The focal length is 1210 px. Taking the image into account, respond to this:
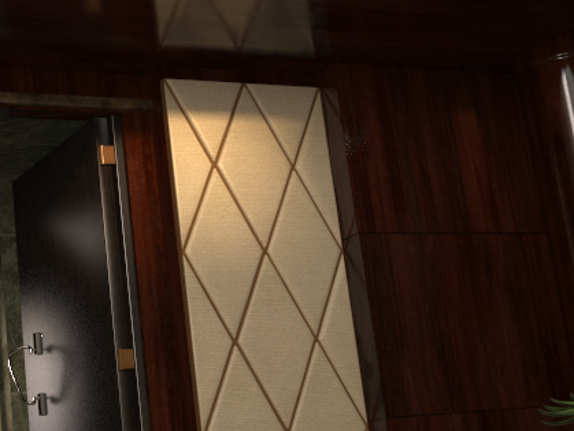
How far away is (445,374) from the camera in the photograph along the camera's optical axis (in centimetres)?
409

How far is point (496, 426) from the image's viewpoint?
413 cm

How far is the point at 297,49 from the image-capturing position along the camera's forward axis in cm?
406

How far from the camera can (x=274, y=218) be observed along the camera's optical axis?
4039 mm

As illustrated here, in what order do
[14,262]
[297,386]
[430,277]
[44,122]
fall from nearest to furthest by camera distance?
[297,386] → [430,277] → [44,122] → [14,262]

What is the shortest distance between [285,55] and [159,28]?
54 cm

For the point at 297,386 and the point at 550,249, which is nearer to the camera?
the point at 297,386

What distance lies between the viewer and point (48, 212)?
14.1 ft

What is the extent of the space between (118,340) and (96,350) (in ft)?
0.45

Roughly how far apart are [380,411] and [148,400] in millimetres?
747

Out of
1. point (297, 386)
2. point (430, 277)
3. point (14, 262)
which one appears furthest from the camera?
point (14, 262)

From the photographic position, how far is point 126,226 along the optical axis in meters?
3.93

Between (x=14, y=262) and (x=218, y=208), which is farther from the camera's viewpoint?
(x=14, y=262)

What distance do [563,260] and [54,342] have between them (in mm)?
1763

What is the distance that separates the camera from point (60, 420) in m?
4.16

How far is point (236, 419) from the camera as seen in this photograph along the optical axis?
12.4 ft

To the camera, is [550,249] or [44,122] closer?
[550,249]

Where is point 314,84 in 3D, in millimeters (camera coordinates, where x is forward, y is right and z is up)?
(4314, 95, 465)

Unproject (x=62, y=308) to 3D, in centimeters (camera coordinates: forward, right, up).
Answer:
(418, -78, -32)

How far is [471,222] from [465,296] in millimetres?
273

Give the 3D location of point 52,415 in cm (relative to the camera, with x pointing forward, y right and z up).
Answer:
(422, -82, -70)

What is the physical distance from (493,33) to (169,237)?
1.30 m

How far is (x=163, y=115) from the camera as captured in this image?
398cm
